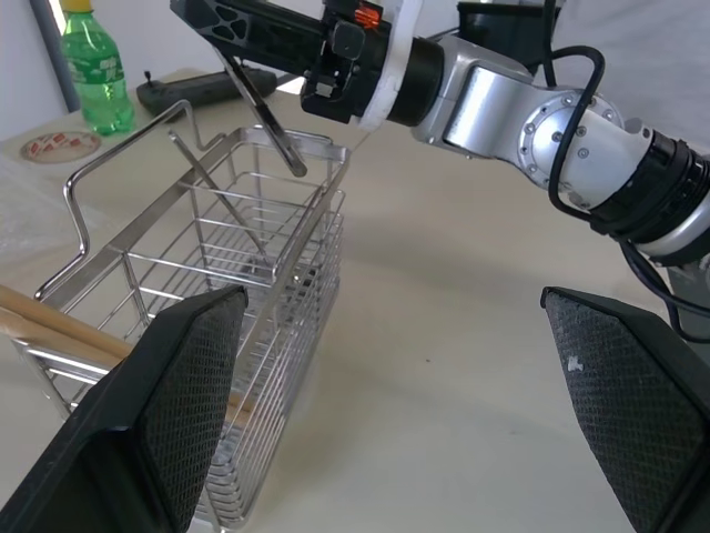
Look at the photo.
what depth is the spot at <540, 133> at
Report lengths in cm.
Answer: 23.2 cm
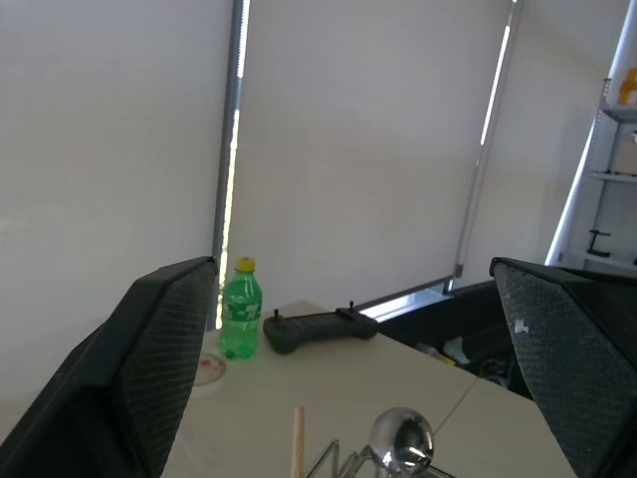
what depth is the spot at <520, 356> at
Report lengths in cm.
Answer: 9.0 cm
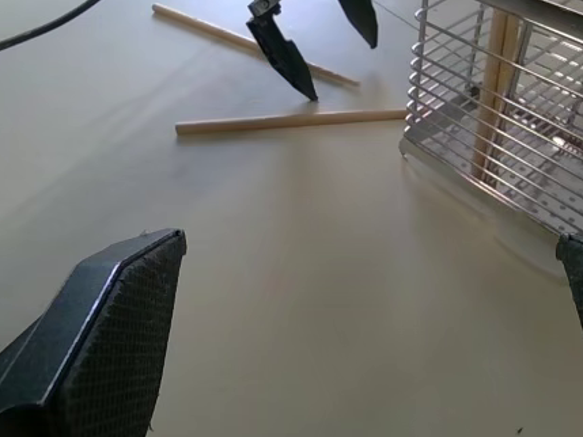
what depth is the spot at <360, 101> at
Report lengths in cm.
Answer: 41.7 cm
